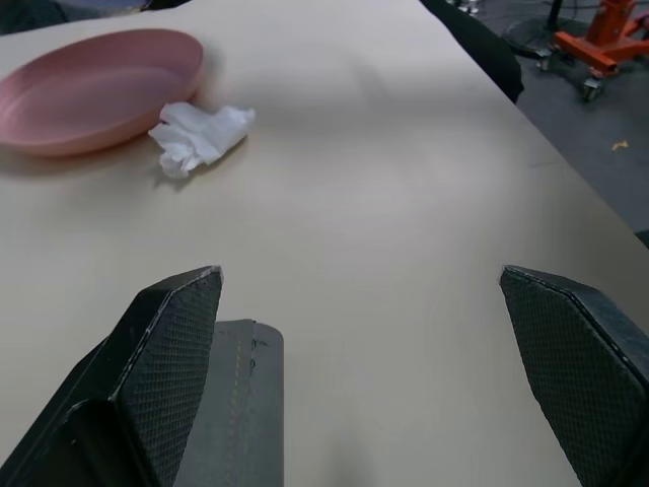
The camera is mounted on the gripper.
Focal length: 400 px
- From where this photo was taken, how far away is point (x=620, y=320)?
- 6.9 centimeters from the camera.
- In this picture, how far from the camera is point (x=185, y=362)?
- Estimated at 7.6 centimeters.
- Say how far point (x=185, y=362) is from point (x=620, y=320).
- Looks like 7.9 centimeters.
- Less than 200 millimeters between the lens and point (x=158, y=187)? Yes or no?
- no
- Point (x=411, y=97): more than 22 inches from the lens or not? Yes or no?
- no
